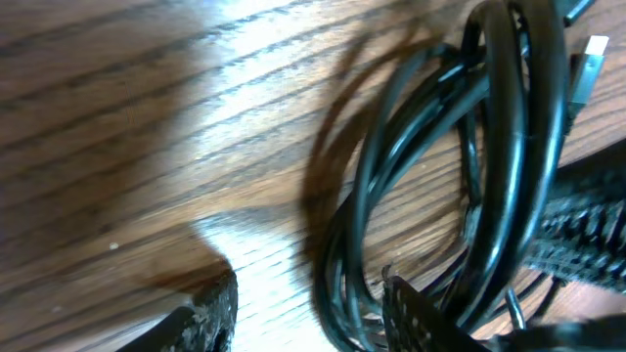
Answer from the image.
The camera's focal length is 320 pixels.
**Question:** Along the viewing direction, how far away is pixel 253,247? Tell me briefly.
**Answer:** 95 millimetres or so.

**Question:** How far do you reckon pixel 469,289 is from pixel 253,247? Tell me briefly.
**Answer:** roughly 58 millimetres

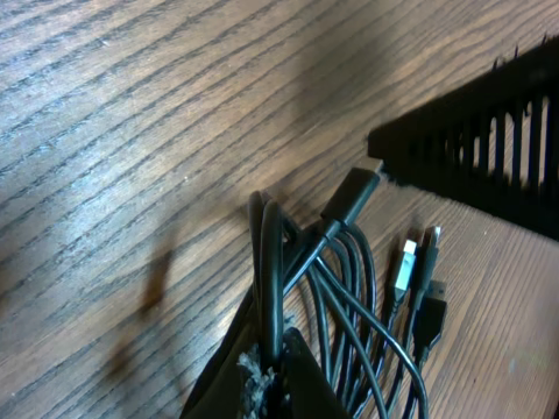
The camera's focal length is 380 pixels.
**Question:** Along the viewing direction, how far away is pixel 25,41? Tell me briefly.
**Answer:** 111 millimetres or so.

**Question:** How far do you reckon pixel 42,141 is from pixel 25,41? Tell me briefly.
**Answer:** roughly 30 millimetres

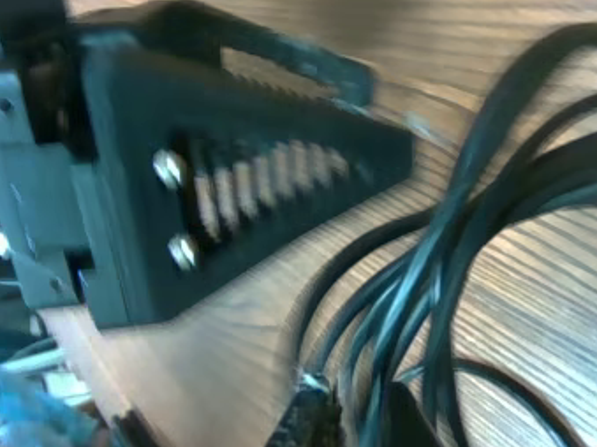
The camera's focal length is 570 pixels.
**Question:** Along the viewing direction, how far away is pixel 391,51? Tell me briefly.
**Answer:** 251 millimetres or so.

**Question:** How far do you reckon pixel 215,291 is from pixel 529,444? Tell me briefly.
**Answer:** roughly 151 millimetres

